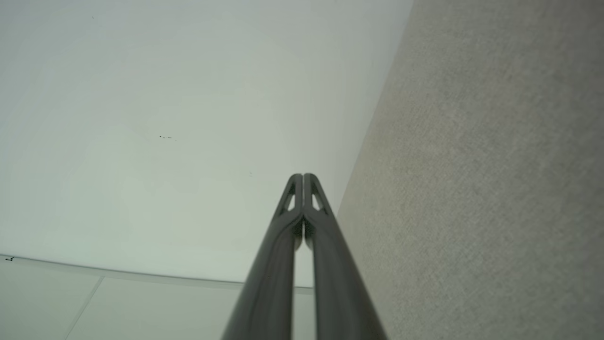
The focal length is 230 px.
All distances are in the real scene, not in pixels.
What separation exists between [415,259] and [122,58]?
2.302 ft

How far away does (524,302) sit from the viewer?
0.410 ft

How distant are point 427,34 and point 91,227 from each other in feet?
3.462

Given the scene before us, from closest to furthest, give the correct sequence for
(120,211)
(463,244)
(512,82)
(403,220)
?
(512,82) < (463,244) < (403,220) < (120,211)

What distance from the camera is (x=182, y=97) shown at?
0.585 metres

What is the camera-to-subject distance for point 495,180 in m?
0.151

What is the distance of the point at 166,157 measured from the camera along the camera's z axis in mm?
647

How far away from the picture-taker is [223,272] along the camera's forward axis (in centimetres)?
88.4

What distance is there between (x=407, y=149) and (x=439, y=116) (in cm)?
5.4

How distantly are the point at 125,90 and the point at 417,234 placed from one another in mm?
689

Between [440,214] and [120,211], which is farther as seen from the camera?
[120,211]

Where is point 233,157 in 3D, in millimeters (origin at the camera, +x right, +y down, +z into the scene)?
(-194, -28, 668)

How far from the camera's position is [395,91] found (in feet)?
1.029

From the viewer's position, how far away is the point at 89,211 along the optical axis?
0.730 meters

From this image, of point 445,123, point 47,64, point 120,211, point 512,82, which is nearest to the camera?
point 512,82

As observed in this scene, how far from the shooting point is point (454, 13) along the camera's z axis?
0.689ft

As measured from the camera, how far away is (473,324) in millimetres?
153

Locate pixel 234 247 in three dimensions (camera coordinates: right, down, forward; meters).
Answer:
(-0.236, 0.285, 0.825)

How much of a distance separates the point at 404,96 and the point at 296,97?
1.183ft

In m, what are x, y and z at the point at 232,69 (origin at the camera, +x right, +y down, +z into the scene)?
(-0.167, -0.243, 0.567)

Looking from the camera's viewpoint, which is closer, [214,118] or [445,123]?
[445,123]

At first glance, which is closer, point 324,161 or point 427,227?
point 427,227

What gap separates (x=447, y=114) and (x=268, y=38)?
0.465 meters
